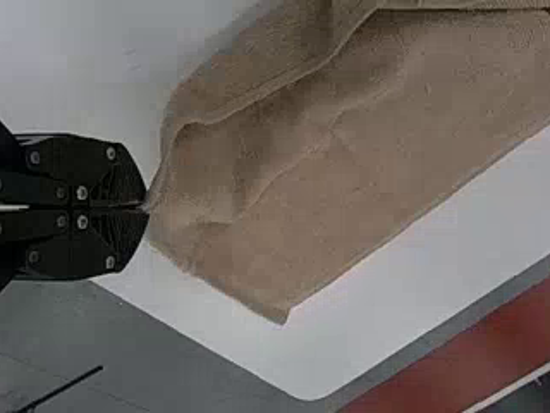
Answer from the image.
The depth of the surface at column 244, row 348 is 48 centimeters.
When the surface at column 449, row 61 and the surface at column 409, row 167 are compared by distance to the camera, the closer is the surface at column 449, row 61.
Seen from the camera, the surface at column 124, row 114 lies at a depth of 30 centimeters.
From the viewpoint of this photo, the surface at column 241, row 326 is 45 centimeters away.
